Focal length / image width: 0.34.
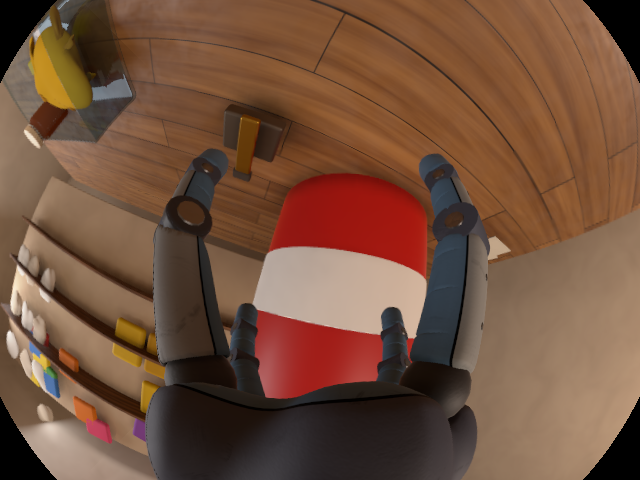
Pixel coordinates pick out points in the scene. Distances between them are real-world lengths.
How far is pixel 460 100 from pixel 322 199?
268 millimetres

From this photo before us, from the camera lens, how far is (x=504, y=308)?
4.554 feet

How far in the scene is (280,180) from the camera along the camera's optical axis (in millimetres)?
438

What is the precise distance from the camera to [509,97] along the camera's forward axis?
0.146 metres

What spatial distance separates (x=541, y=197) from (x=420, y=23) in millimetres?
386

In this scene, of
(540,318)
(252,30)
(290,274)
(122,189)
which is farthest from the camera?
(540,318)

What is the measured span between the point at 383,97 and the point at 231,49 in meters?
0.205

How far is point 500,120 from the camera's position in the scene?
18.1 centimetres

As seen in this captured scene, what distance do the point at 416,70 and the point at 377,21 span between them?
2.84 inches

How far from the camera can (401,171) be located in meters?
0.337

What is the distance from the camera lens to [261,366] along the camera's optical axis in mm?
279

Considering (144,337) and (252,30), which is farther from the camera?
(144,337)

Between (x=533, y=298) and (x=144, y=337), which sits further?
(x=533, y=298)

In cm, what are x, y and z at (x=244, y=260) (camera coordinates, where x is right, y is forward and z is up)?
(-44.3, 120.4, -12.0)

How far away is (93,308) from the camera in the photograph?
0.722m

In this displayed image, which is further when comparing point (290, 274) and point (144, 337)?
point (144, 337)

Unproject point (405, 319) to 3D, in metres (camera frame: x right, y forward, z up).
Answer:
(0.132, 0.297, -0.122)

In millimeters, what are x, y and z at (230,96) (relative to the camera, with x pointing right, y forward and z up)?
(-134, 251, 214)

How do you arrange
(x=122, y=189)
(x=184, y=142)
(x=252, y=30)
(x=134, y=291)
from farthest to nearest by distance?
(x=134, y=291), (x=122, y=189), (x=184, y=142), (x=252, y=30)

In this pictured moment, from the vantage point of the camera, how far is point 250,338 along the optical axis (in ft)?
0.442

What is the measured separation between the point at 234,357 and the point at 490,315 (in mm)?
2279

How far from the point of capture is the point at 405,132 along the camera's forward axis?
0.858 ft

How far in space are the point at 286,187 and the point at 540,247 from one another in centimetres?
74.1
